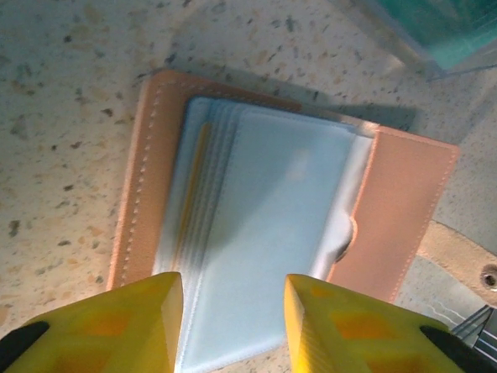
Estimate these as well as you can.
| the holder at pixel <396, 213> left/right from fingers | Right: 8 cm |
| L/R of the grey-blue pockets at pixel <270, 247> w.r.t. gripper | Right |
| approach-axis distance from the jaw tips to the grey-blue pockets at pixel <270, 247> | 2 cm |
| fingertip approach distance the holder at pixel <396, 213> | 6 cm |
